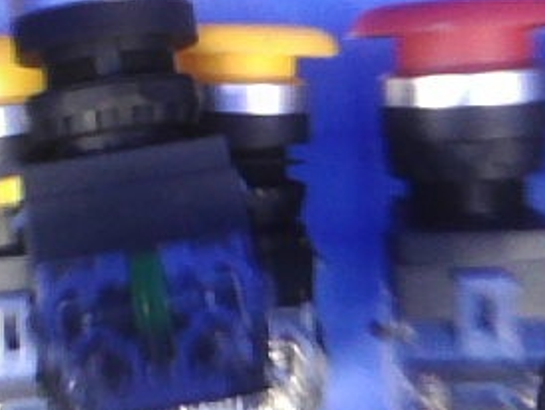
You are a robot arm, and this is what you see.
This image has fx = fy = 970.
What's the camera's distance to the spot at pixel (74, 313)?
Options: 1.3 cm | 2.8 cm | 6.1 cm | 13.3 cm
13.3 cm
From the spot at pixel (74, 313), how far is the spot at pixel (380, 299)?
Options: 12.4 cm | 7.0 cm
7.0 cm
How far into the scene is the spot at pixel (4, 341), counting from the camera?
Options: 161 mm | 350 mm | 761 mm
161 mm
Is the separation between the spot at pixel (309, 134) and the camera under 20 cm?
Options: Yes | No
Yes
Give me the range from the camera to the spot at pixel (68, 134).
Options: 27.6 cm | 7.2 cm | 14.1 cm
14.1 cm
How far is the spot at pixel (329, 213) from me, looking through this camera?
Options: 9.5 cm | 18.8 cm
18.8 cm
